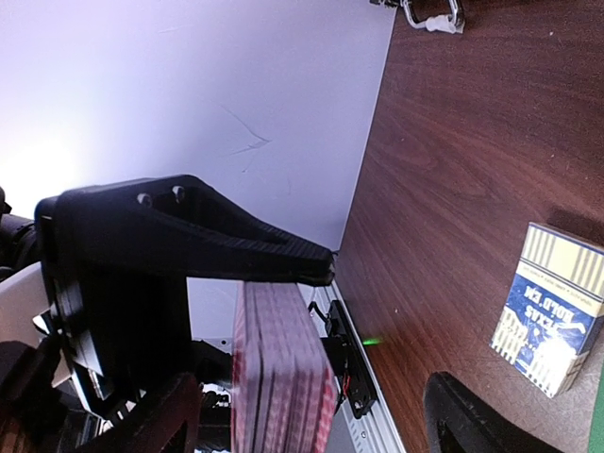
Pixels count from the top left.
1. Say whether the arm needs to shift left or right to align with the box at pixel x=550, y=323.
right
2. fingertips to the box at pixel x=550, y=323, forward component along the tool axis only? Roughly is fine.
5 centimetres
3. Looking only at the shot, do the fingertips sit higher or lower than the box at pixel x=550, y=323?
lower
